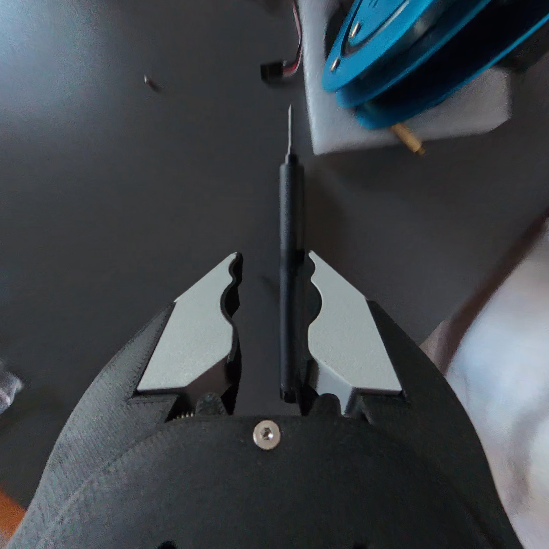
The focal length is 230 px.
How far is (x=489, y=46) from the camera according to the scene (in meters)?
0.073

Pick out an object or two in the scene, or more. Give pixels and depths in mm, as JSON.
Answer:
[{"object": "blue disc assembly", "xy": [386, 59], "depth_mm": 85}, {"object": "dark table", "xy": [119, 208], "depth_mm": 161}, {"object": "slim black screwdriver", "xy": [291, 208], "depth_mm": 146}, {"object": "white foam block", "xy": [341, 127], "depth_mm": 142}]

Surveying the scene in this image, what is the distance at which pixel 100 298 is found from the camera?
6.50 inches

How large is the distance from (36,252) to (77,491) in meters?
0.188

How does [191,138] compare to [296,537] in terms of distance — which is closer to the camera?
[296,537]

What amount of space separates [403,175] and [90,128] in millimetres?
216

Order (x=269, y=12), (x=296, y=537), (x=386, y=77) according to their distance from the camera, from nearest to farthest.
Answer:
(x=296, y=537)
(x=386, y=77)
(x=269, y=12)

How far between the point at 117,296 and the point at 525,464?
0.267 meters

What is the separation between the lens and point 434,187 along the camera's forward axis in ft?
0.507

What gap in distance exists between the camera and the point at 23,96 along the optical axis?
0.158 meters

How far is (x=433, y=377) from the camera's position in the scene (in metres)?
0.065

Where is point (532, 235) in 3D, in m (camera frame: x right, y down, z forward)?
(0.176, -0.027, 0.157)

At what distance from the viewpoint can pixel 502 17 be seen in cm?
7.0

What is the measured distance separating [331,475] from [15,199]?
0.801 feet

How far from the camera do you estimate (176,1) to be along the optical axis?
0.152 metres

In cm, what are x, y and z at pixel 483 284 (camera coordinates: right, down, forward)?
(15.8, 0.8, 17.4)

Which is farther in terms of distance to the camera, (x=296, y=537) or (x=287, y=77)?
(x=287, y=77)

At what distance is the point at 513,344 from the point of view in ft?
0.502
